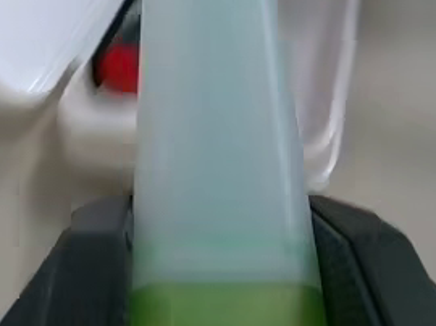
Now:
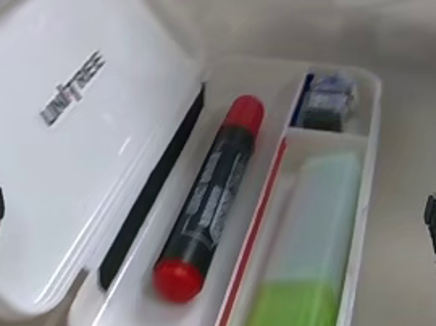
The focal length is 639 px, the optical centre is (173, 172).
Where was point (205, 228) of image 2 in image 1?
hidden
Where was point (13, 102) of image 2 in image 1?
out of view
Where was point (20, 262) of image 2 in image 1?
[2, 51]
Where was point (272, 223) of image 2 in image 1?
hidden
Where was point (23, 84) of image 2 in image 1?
out of view
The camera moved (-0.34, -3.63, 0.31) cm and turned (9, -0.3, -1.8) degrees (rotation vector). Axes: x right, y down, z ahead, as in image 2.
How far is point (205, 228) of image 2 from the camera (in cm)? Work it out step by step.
In image 1: hidden, so can't triangulate
Depth by eye ≈ 23.5 cm
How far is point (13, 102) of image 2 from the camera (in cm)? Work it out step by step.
In image 1: out of view, so can't triangulate
Depth by eye ≈ 22.3 cm
